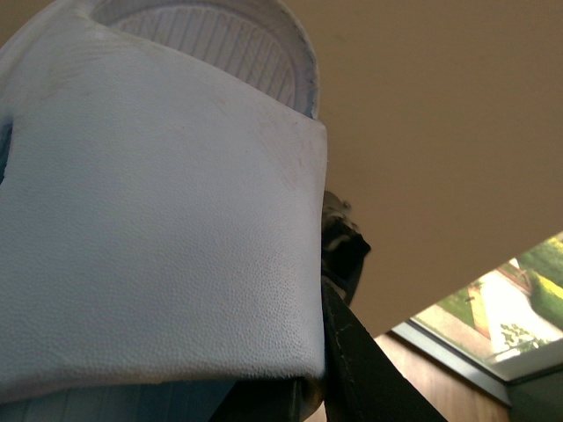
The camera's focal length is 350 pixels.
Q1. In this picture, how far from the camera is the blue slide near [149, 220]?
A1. Depth: 6.3 cm.

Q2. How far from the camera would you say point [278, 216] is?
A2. Close to 7.6 cm.

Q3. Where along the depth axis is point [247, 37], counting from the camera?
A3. Approximately 12.1 cm.

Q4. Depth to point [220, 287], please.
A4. The depth is 6.3 cm.

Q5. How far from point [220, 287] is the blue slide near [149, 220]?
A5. I get 1.8 cm.

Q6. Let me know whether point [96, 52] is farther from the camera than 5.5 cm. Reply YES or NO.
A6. YES

